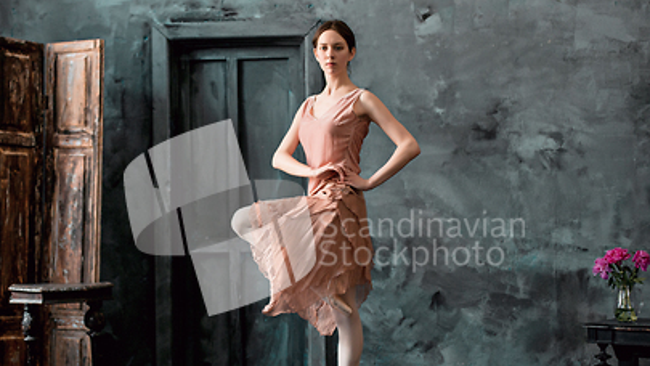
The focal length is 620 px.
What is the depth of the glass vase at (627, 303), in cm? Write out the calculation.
Edges: (622, 285), (629, 321)
Physical size ≈ 24.3 cm
Apparent size = √((629 − 622)² + (321 − 285)²) = 37 px
Depth = focal length × physical size ÷ apparent size = 620 × 24.3 ÷ 37 = 407.2 cm
